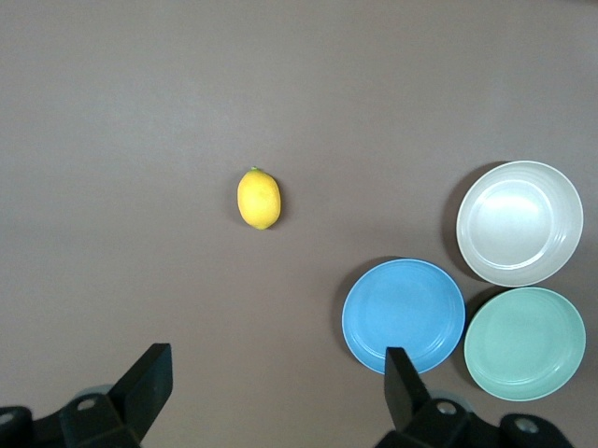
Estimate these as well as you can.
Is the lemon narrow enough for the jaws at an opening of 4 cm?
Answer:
no
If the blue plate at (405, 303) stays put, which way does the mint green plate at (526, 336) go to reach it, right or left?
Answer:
left
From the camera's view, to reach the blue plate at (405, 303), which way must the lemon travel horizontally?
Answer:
right
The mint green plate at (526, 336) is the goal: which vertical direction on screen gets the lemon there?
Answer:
down
